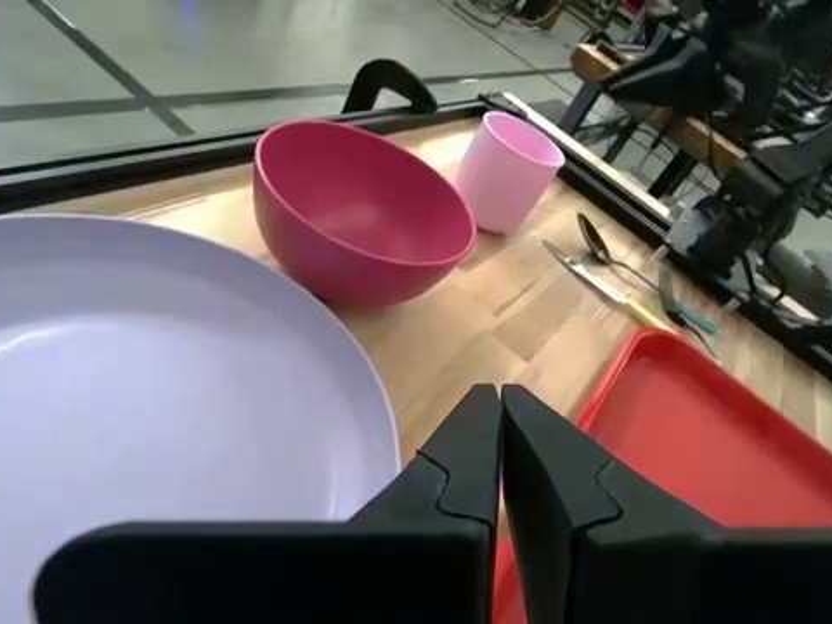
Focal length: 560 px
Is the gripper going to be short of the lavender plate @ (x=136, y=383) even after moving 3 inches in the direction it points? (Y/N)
Y

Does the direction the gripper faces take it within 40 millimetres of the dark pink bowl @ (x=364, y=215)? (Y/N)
N

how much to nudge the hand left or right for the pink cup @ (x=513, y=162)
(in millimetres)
41 millimetres to the right

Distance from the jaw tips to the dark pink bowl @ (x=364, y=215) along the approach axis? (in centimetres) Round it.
About 33 centimetres

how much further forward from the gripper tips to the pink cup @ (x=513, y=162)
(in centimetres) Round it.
About 42 centimetres

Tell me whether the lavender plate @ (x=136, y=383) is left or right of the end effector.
Left

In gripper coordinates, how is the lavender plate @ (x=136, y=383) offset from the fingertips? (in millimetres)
170 millimetres to the left; 72 millimetres down; 154 millimetres forward

